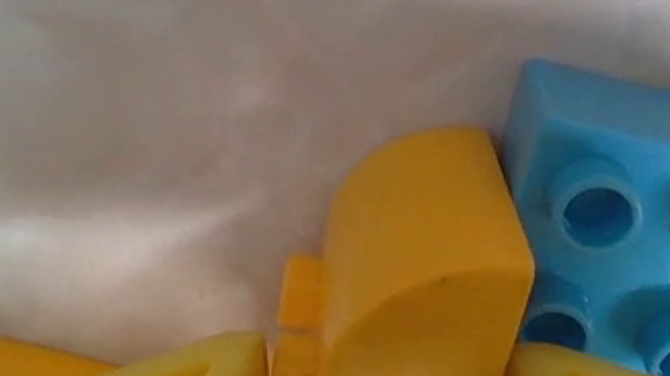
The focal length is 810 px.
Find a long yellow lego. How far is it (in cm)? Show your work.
Location: (403, 321)
Edge pixels: (285, 336), (504, 361)
Size in the image = √((504 − 285)² + (361 − 336)²) = 220 px
Physical size ≈ 2.4 cm
Distance from the camera = focal length × physical size ÷ size in the image = 810 × 2.4 ÷ 220 = 8.8 cm
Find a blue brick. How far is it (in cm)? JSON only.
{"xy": [664, 202], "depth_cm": 9.0}
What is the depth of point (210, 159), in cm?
10.8
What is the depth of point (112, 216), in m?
0.112
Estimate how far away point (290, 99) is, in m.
0.105
